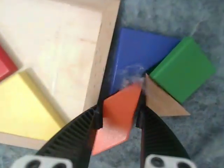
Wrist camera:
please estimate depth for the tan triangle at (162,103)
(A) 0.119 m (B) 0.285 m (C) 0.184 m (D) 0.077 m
A
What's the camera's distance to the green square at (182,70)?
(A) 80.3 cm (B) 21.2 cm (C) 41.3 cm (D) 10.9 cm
D
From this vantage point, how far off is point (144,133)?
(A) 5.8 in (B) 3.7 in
B
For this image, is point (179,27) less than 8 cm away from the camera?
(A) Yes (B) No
B
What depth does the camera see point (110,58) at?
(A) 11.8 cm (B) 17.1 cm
A
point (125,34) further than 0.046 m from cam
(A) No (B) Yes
B
